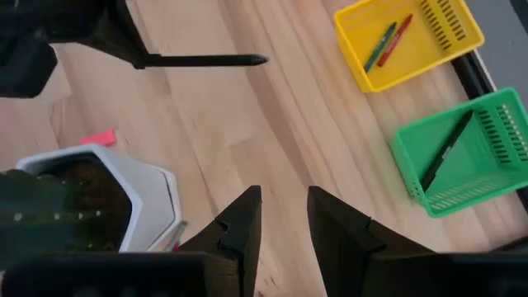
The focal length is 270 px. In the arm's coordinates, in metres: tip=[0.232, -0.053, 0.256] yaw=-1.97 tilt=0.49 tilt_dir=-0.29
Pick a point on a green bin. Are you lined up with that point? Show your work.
Green bin: at (462, 153)
Going straight down, the gripper lands at: (280, 186)
Offset right in the picture ≈ 0.252 m
Offset up in the picture ≈ 0.046 m
Picture right, in the arm's axes = (cos(yaw), sin(yaw)) = (cos(-1.97), sin(-1.97)) = (-0.389, -0.921)
Picture up, in the arm's axes = (-sin(yaw), cos(yaw)) = (0.921, -0.389)
Move = offset right · picture right + offset up · picture up = 0.252 · (-0.389, -0.921) + 0.046 · (0.921, -0.389) = (-0.056, -0.250) m
Goal = tip + move = (0.232, -0.053) + (-0.056, -0.250) = (0.176, -0.303) m
Distance to move = √((-0.056)² + (-0.250)²) = 0.256 m
Lined up (within 0.02 m)? 0.256 ≥ 0.02, so no
